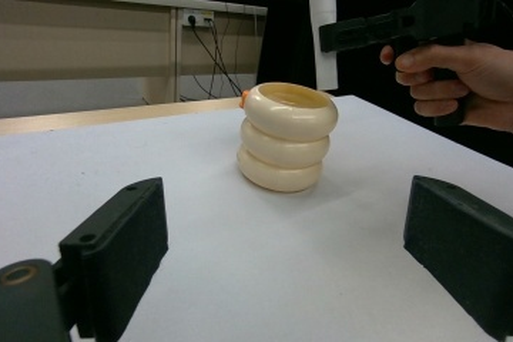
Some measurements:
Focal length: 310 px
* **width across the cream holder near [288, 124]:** 9.4 centimetres
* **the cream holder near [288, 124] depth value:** 29.9 centimetres
